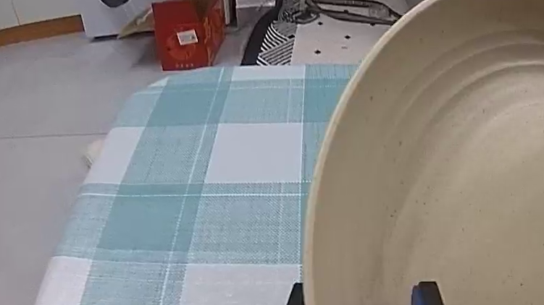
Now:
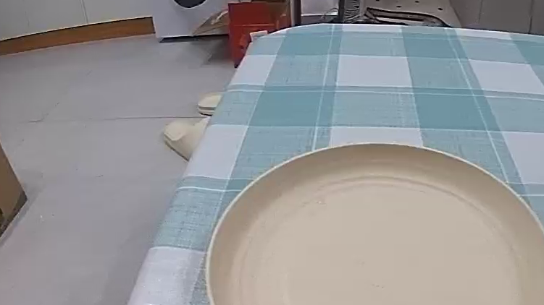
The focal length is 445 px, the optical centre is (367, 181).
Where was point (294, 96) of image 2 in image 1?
[151, 205]
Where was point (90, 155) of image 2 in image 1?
[14, 181]
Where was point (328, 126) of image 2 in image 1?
[183, 263]
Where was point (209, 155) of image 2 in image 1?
out of view
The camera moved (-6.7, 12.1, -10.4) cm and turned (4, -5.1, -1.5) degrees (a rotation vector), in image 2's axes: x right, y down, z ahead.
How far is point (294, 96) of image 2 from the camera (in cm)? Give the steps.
Same point in image 1: (151, 205)
Lens distortion: too large to triangulate
Estimated depth: about 43.1 cm
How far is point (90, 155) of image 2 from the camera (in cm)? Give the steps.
Same point in image 1: (14, 181)
Lens distortion: too large to triangulate
Estimated depth: about 111.3 cm
